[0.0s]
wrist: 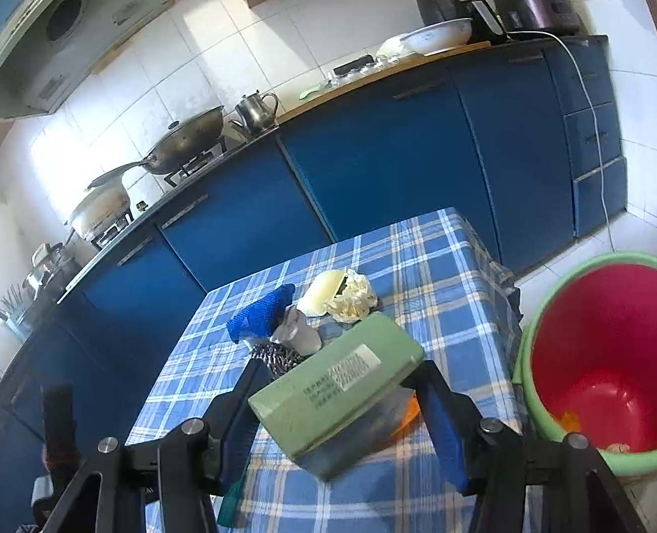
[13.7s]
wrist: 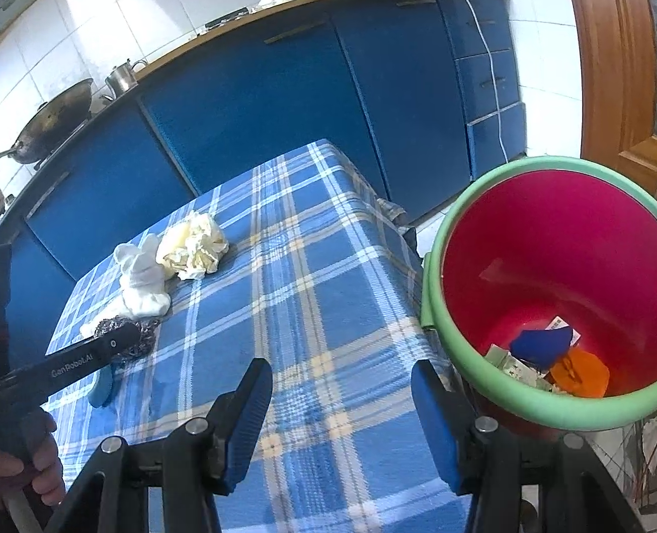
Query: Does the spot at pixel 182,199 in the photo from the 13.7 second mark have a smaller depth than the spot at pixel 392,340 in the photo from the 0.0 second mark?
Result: No
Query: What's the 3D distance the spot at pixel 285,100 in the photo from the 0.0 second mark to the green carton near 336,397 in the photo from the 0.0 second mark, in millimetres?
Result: 1199 mm
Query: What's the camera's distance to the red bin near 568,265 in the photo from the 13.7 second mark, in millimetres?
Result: 288 mm
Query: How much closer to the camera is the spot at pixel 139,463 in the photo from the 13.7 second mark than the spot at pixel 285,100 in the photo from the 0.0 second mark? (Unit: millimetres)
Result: 999 mm
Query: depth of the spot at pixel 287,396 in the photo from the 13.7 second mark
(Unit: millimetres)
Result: 158 mm
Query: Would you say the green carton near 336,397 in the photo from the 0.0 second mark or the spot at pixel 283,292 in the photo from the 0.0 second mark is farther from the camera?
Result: The spot at pixel 283,292 in the photo from the 0.0 second mark
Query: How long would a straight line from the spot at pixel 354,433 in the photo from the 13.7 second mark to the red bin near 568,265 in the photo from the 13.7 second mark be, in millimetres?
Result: 327 mm
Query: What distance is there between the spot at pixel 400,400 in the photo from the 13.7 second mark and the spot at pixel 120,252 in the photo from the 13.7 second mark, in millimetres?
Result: 255 mm
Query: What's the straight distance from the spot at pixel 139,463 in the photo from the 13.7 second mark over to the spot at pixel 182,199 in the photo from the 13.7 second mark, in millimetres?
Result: 667 mm
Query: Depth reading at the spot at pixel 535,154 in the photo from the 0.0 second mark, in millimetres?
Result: 745 mm
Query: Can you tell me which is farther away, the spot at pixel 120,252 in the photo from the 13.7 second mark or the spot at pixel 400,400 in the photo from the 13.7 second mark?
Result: The spot at pixel 120,252 in the photo from the 13.7 second mark
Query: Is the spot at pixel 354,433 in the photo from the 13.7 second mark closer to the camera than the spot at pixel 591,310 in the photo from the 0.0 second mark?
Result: Yes
